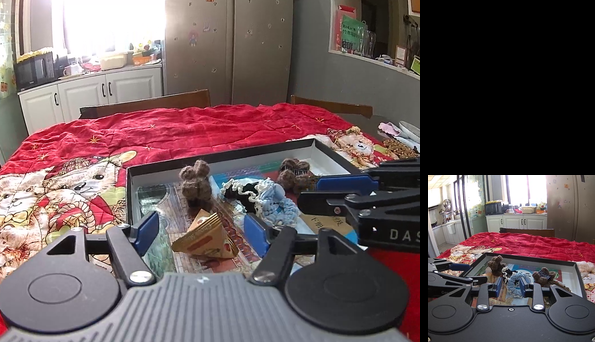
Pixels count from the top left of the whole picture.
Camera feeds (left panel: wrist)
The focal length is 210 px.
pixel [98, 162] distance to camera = 33.4 centimeters
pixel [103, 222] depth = 22.6 centimeters
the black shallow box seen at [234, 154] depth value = 30.5 centimeters
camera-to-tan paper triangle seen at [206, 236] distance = 17.3 centimeters
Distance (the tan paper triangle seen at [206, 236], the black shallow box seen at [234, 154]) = 15.9 centimeters
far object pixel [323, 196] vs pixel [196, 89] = pixel [196, 89]
